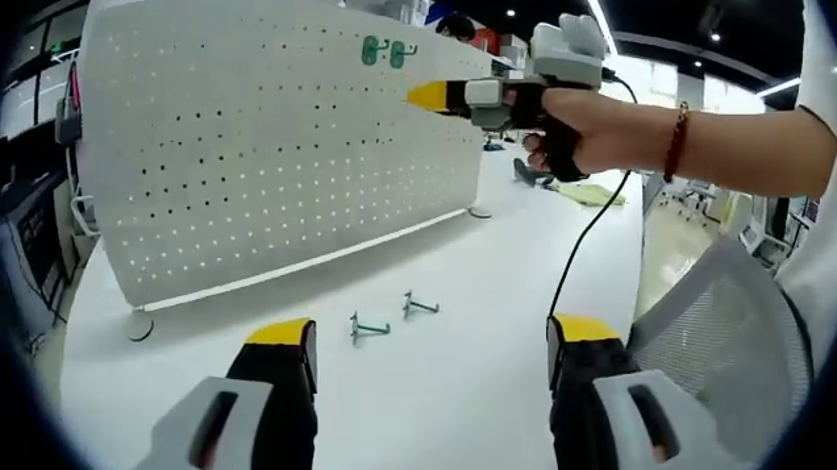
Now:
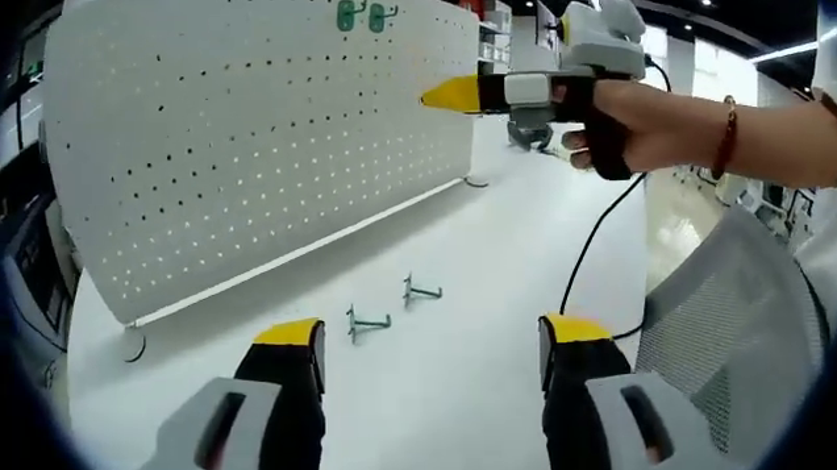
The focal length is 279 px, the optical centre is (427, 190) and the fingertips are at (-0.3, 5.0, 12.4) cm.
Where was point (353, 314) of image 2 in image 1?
[356, 320]
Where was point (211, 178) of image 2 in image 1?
[229, 185]
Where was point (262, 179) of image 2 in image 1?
[280, 192]
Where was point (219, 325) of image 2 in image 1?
[229, 318]
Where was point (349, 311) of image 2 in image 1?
[353, 316]
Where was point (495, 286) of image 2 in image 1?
[490, 305]
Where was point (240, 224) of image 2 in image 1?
[257, 230]
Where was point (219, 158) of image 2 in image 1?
[238, 168]
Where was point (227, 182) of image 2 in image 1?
[244, 190]
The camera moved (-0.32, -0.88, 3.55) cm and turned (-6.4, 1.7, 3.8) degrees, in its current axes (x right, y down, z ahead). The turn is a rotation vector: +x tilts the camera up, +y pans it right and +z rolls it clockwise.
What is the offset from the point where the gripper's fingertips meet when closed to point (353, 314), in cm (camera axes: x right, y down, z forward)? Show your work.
In image 1: (356, 320)
Lens distortion: too large to triangulate
Estimated depth ~ 25.1 cm
Right of the camera ~ -7.4 cm
Down from the camera ~ 12.4 cm
From the fingertips = (right, down, depth) - fingertips = (-7.4, 12.4, 25.1) - (-0.3, 5.0, 12.4) = (-7.1, 7.4, 12.7) cm
Would the fingertips close on that exact spot? no
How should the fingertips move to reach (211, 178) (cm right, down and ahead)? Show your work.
In image 1: (229, 185)
Lens distortion: too large to triangulate
Estimated depth ~ 23.5 cm
Right of the camera ~ -23.4 cm
Down from the camera ~ -1.3 cm
From the fingertips = (right, down, depth) - fingertips = (-23.4, -1.3, 23.5) - (-0.3, 5.0, 12.4) = (-23.1, -6.3, 11.1) cm
Would the fingertips close on that exact spot? no
